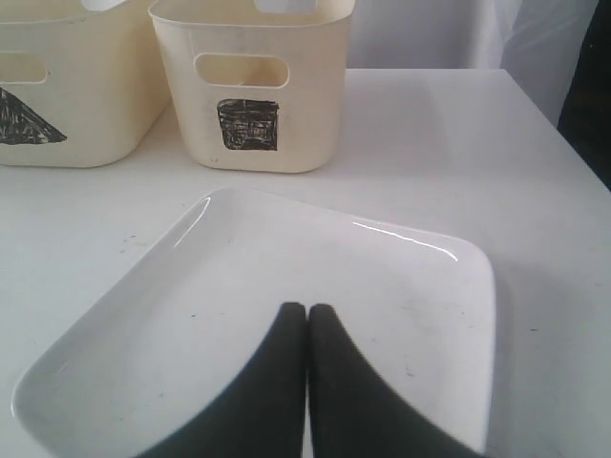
tool tip to the square bin @ (x=254, y=95): 31.9 centimetres
the plate @ (x=286, y=286) forward distance from tips along the approach axis: 20.3 centimetres
the plate @ (x=286, y=286) sideways correction: left 1.2 centimetres
